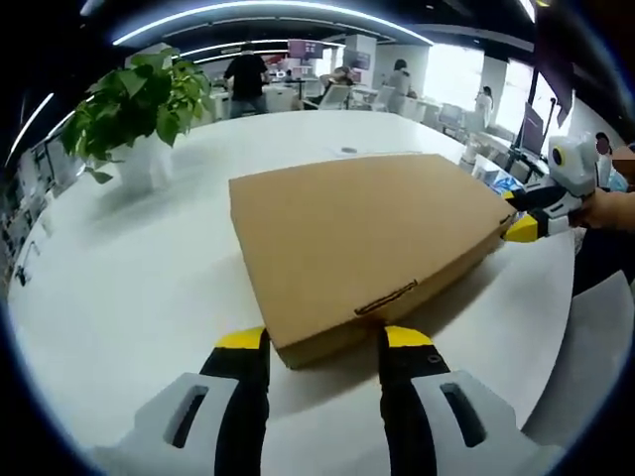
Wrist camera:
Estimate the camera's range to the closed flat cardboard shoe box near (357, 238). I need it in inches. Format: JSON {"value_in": 5.0}
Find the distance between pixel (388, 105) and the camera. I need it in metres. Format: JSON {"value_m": 2.827}
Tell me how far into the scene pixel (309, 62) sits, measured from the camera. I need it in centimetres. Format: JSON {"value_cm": 247.2}
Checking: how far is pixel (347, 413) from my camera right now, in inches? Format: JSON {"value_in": 4.6}
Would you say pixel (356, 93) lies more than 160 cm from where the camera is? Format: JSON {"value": true}
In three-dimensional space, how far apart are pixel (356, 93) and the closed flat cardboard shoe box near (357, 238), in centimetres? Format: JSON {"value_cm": 405.3}
